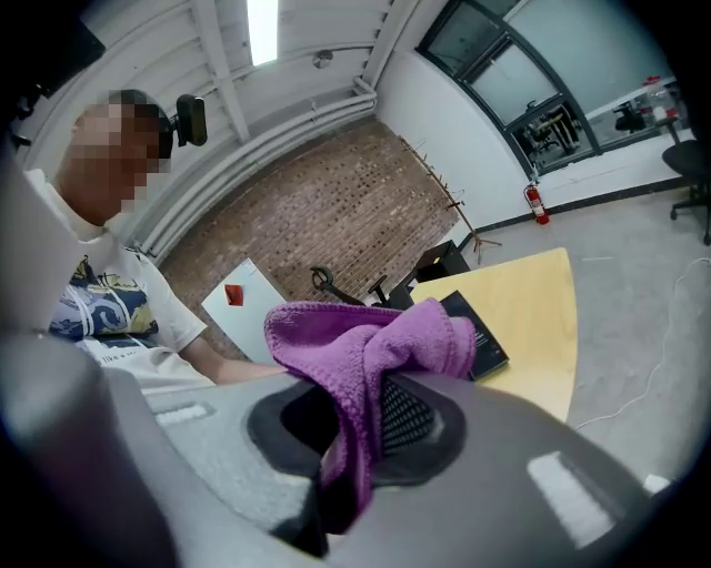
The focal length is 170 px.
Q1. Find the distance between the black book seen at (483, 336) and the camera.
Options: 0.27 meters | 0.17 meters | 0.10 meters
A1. 0.27 meters

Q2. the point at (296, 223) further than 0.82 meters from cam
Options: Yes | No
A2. Yes

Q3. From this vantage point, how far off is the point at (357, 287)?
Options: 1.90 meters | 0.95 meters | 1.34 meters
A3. 1.90 meters

